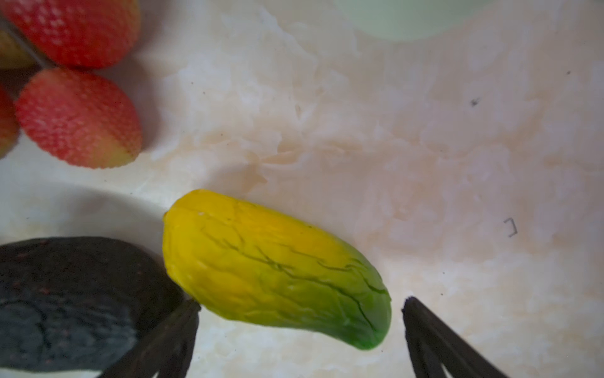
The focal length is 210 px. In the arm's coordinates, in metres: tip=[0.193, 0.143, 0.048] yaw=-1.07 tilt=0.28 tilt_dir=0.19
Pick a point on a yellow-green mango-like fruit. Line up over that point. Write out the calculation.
Yellow-green mango-like fruit: at (277, 272)
Going straight down, the gripper lands at: (297, 310)
Gap right in the picture ≈ -0.008 m
Gap up in the picture ≈ 0.018 m
Picture right, in the arm's axes = (cos(yaw), sin(yaw)) = (cos(-1.07), sin(-1.07)) = (0.480, -0.877)
Picture up, in the arm's axes = (-sin(yaw), cos(yaw)) = (0.877, 0.480)
Move = gap right × picture right + gap up × picture up = -0.008 × (0.480, -0.877) + 0.018 × (0.877, 0.480) = (0.012, 0.016) m
Goal = tip + move = (0.193, 0.143) + (0.012, 0.016) = (0.205, 0.159) m
Distance to move = √(0.012² + 0.016²) = 0.02000 m
Lined up before the move (within 0.02 m)? 0.02000 ≥ 0.02, so no
